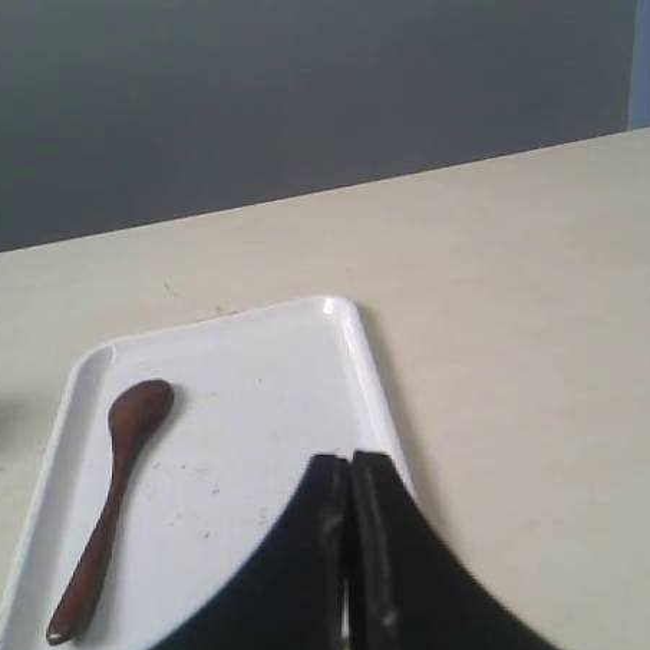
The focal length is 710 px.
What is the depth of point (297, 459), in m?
0.38
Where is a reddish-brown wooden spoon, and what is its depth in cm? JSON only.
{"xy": [142, 408], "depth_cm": 42.5}
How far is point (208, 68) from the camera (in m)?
0.82
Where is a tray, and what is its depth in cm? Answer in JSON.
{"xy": [276, 383], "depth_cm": 44.0}
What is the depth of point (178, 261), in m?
0.60
